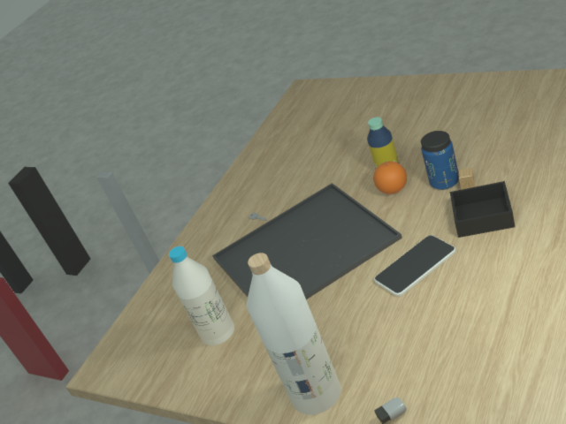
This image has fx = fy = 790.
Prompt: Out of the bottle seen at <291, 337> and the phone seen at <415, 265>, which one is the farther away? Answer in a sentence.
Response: Of the pair the bottle seen at <291, 337> and the phone seen at <415, 265>, the one farther out is the phone.

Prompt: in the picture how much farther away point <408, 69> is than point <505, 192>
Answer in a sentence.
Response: Measured from the camera, point <408, 69> sits behind point <505, 192> by 240cm.

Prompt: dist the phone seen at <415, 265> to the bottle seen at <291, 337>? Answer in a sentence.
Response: The real-world distance between the phone seen at <415, 265> and the bottle seen at <291, 337> is approximately 39cm.

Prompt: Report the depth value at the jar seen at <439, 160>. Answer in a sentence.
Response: The picture puts the jar seen at <439, 160> at a depth of 160cm.

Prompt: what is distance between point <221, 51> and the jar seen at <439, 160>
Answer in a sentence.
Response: The distance from point <221, 51> to the jar seen at <439, 160> is 337cm.

